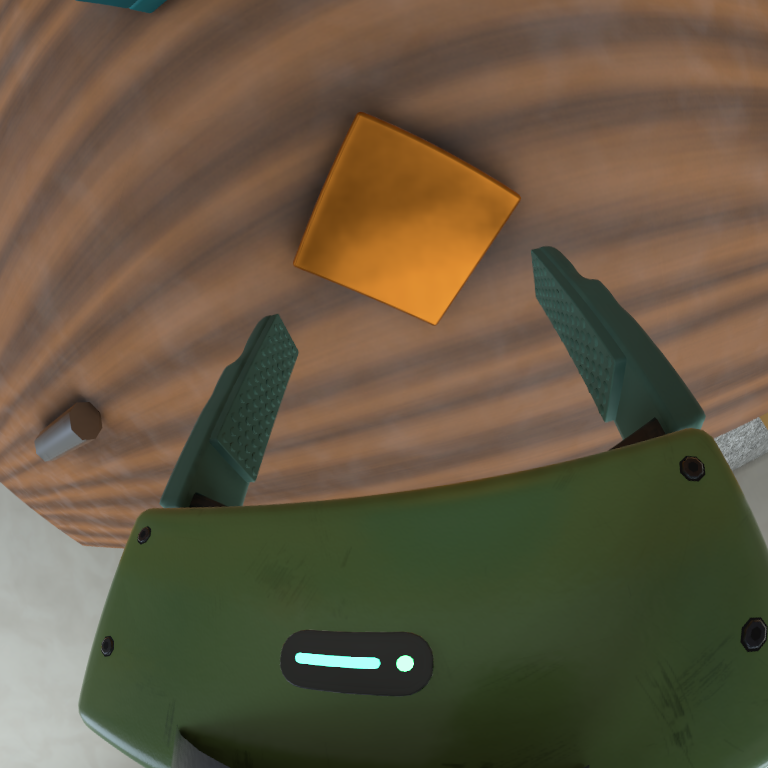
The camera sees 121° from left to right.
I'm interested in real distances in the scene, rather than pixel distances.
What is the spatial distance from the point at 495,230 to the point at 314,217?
77mm

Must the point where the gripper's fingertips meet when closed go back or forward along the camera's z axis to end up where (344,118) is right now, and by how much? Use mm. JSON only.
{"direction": "back", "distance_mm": 19}

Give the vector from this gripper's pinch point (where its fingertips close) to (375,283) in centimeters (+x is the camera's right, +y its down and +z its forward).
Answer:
(-1.3, -1.3, 2.0)

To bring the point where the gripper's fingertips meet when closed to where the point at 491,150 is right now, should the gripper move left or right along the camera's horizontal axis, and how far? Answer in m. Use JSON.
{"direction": "right", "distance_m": 0.038}

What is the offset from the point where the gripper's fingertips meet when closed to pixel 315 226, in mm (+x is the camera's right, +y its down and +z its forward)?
(-38, -35, 2)

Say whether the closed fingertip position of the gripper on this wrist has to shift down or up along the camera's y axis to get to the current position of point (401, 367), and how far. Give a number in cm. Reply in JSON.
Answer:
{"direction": "down", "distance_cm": 2.3}

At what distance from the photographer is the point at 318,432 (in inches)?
10.03

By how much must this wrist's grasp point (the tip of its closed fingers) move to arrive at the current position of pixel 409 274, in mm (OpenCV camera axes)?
(3, -17, 16)

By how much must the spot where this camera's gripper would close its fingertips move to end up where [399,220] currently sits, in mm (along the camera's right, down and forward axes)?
(-2, -36, -1)

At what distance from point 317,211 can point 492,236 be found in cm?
7.5

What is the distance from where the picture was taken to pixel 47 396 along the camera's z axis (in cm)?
24.8

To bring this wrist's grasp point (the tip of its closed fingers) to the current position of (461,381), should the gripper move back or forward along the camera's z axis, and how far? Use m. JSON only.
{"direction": "forward", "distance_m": 0.076}

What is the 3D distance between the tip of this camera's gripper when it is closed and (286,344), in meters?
0.052

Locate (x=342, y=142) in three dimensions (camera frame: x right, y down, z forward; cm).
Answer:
(-1.8, -10.3, 13.1)

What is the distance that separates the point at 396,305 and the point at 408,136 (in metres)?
0.078

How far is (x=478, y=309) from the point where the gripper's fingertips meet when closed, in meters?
0.059

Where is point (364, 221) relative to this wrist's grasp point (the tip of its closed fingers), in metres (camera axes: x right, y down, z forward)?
(-0.017, -0.036, 0.000)

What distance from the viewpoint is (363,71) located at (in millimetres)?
109

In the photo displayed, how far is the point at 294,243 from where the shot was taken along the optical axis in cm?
16.3

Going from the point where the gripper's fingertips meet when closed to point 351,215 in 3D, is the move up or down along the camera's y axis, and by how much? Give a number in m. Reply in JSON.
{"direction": "up", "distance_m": 0.038}
